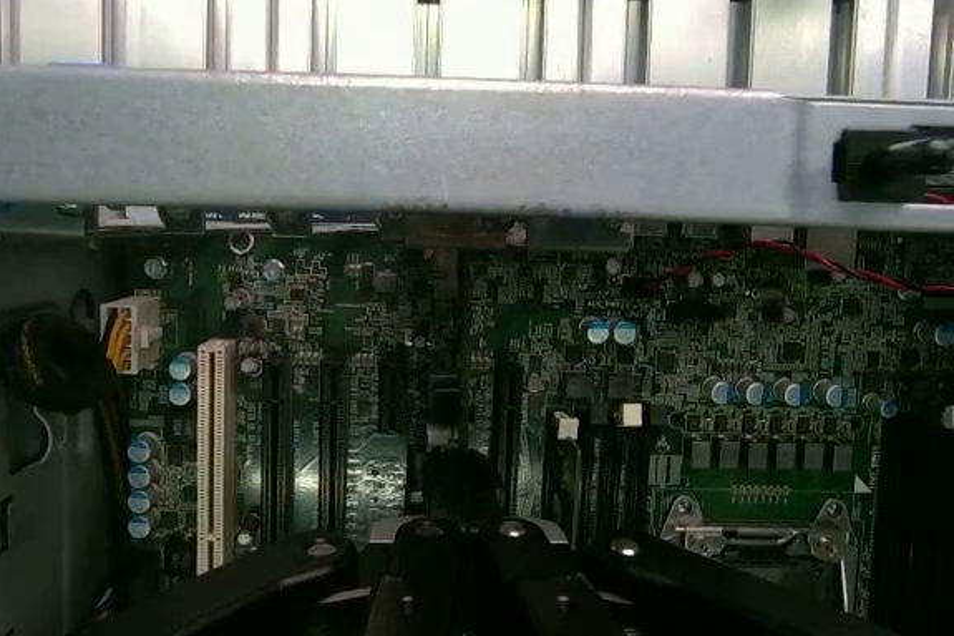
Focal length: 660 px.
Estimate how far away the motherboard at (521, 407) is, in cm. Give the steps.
Actual size ≈ 27.5 cm
Edge pixels: (128, 391), (884, 423)
Size in pixels = √((884 - 128)² + (423 - 391)²) = 757 px
Distance = focal length · actual size / size in pixels = 660 · 27.5 / 757 = 24.0 cm
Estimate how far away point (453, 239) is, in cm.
12.3
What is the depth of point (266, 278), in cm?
23.1
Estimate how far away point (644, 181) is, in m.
0.081
